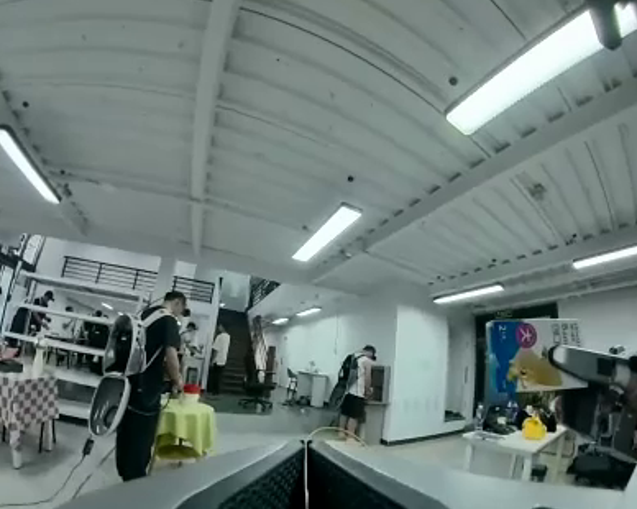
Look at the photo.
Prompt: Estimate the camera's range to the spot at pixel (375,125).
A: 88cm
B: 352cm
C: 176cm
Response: C: 176cm

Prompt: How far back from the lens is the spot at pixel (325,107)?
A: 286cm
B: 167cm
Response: B: 167cm

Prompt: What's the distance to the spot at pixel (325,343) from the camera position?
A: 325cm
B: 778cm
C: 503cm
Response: C: 503cm

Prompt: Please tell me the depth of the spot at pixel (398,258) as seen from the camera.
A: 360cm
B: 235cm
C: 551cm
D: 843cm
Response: A: 360cm

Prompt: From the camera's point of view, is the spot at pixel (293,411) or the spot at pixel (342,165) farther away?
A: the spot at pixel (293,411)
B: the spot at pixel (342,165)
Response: A: the spot at pixel (293,411)

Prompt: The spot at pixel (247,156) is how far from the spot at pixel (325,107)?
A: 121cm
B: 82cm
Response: B: 82cm

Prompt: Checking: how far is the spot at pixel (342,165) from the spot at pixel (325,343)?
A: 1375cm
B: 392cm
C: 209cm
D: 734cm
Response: B: 392cm

